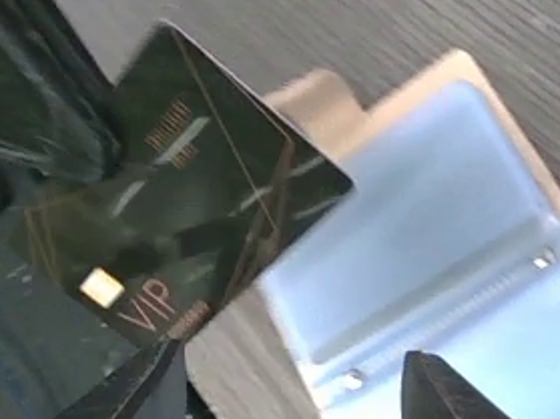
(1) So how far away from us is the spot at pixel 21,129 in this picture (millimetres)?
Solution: The camera is 192mm from the spot at pixel 21,129.
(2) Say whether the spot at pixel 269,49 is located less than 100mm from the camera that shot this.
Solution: no
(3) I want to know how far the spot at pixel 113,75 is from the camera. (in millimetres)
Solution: About 377mm.
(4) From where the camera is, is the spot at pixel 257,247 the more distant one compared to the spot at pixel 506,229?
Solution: no
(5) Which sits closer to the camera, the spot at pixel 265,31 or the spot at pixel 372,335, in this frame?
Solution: Pretty sure it's the spot at pixel 372,335.
